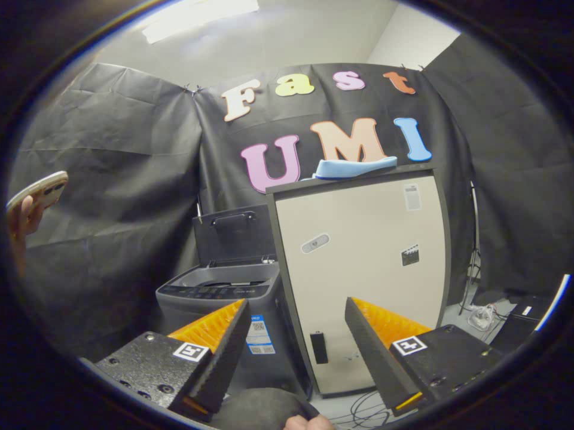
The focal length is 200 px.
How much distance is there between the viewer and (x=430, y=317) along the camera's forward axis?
31.4 centimetres

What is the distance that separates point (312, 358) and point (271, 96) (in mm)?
1284

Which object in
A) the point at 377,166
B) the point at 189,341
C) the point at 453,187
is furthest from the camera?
the point at 453,187

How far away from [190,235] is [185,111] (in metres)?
0.805

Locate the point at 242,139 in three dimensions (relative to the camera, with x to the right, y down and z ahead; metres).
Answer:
(-0.234, -0.448, 0.929)

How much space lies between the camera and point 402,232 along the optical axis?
0.328 m

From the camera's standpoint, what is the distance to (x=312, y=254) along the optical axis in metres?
0.350

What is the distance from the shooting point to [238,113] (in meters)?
0.922

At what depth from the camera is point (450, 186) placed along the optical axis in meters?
0.752

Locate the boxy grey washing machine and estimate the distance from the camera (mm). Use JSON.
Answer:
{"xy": [223, 300], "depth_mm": 378}

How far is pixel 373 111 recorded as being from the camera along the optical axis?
31.77 inches

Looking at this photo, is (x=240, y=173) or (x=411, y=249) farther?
(x=240, y=173)

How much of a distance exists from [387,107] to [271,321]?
1166 millimetres

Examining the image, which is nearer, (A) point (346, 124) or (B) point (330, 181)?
(B) point (330, 181)

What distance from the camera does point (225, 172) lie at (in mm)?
948

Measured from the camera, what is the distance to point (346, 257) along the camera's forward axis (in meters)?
0.342

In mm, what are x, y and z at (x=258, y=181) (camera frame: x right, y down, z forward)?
(-141, -187, 926)

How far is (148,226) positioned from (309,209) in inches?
25.13
